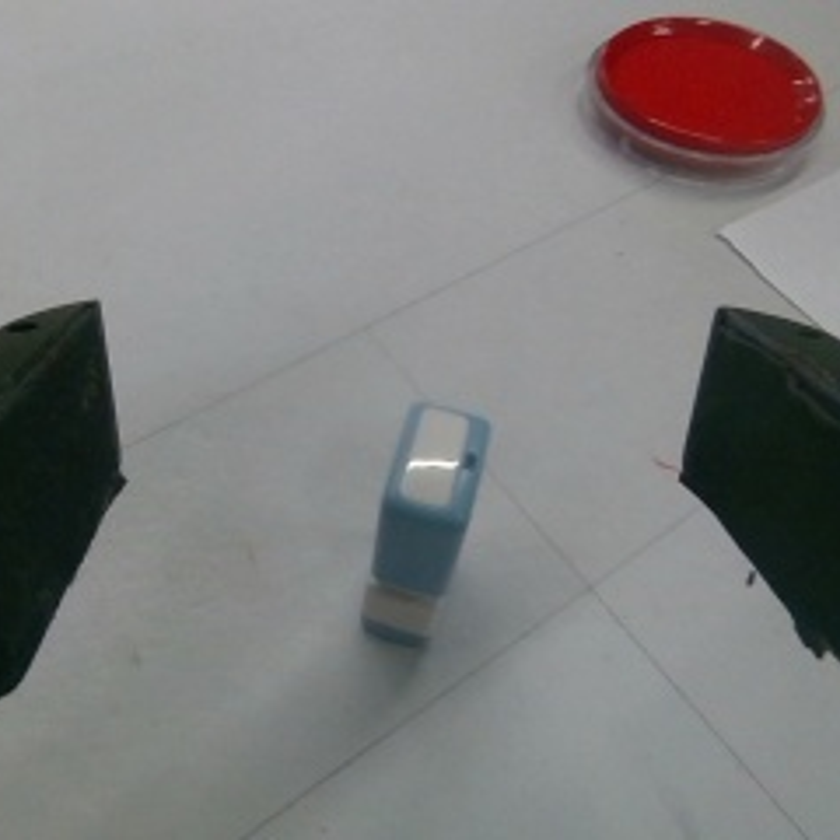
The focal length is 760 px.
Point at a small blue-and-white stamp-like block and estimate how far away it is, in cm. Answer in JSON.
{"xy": [432, 481], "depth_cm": 12.1}
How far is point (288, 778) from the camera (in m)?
0.150
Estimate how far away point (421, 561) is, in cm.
13.0
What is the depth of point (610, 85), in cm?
25.4
